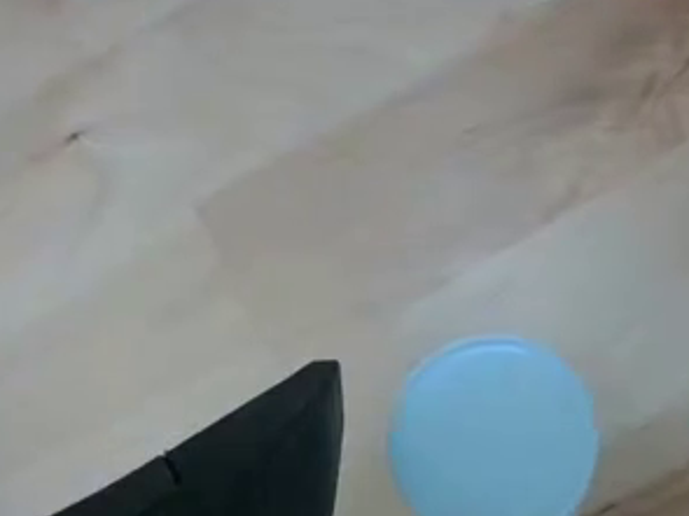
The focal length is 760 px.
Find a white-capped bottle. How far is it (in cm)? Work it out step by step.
Position in the image: (493, 444)
Opposite edges: (388, 444), (599, 444)
Size in the image = 599 − 388 = 211 px
Real size ≈ 2.6 cm
Depth = focal length × real size / size in the image = 760 × 2.6 / 211 = 9.4 cm
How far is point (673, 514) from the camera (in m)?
0.149
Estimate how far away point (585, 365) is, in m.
0.155
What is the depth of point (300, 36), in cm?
17.3
